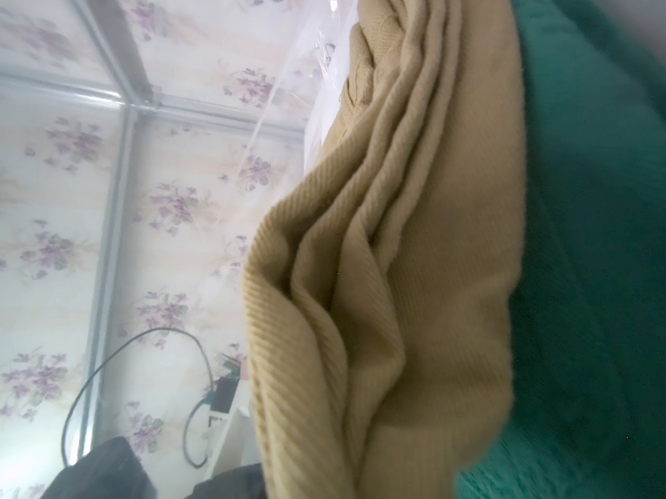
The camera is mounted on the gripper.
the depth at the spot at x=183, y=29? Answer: 478 millimetres
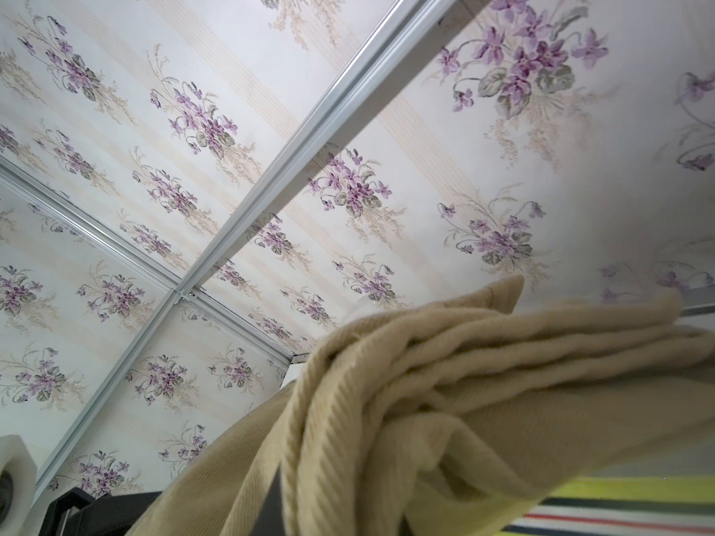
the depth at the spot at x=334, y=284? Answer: 634 millimetres
